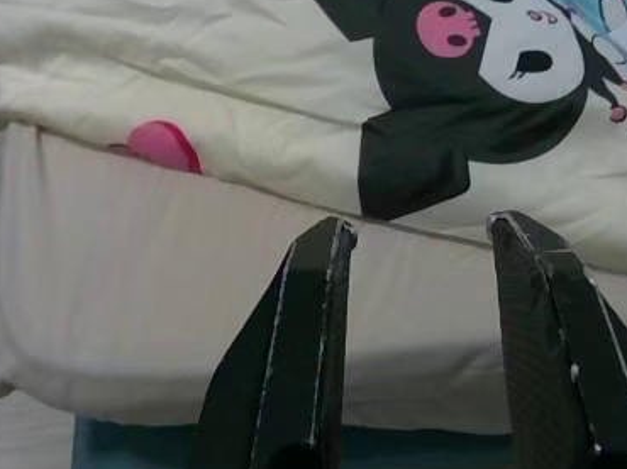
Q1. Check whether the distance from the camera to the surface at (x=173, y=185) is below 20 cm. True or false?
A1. False

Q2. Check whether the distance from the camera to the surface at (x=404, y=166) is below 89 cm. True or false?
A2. True

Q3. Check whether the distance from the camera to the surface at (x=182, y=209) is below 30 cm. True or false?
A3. False

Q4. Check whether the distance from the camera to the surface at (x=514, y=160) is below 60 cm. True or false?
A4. True

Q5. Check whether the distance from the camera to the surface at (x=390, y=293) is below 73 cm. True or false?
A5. True

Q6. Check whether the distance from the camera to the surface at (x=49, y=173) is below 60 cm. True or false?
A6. True

